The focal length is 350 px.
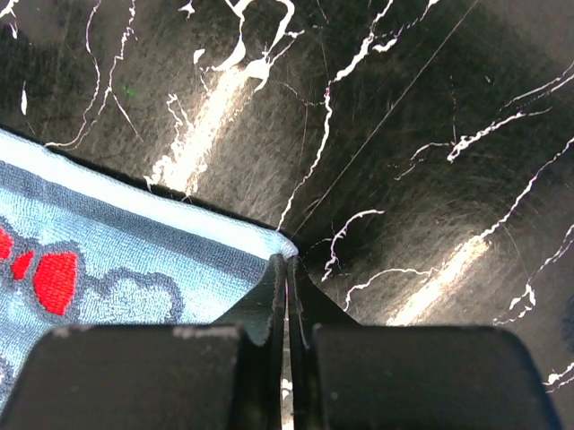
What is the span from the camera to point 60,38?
0.142 metres

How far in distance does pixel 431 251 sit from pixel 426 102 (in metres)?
0.057

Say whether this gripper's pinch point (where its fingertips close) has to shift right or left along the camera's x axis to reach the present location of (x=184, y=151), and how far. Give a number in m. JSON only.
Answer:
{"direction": "left", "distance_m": 0.043}

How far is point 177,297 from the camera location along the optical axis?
0.153m

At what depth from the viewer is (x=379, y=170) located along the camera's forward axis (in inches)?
5.28

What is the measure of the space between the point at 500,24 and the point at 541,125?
0.037 m

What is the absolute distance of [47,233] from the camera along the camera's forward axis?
0.522 feet

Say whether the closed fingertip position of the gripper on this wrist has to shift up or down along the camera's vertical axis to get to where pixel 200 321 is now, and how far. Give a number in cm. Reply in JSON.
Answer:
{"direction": "down", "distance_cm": 2.6}

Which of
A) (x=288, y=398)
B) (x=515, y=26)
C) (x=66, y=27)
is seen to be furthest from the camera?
(x=66, y=27)

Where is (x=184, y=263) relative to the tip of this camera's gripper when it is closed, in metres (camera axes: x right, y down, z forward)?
(-0.044, 0.000, 0.003)

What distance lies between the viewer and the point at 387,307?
152 millimetres

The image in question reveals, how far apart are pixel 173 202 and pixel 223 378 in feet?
0.428

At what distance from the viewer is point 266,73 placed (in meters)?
0.131

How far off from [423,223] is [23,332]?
0.605ft

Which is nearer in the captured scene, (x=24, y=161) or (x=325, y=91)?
(x=325, y=91)

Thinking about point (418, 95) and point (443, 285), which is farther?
point (443, 285)

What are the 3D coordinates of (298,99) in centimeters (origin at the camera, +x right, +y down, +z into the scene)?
(0.3, -4.5, 13.2)

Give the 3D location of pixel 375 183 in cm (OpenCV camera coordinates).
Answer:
(3.3, -1.4, 13.6)

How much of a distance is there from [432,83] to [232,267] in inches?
4.15

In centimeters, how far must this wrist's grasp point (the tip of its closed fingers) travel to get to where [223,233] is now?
3.0

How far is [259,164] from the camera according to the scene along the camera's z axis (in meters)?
0.142

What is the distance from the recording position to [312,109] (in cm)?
13.2

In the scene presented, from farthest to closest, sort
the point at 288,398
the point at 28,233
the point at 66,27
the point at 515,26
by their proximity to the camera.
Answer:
the point at 28,233 → the point at 66,27 → the point at 515,26 → the point at 288,398

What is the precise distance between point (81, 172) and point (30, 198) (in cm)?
2.8

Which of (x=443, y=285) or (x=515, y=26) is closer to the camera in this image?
(x=515, y=26)

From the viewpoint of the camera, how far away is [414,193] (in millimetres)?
135

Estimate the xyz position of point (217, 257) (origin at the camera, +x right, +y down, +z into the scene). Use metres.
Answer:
(-0.032, 0.017, 0.152)
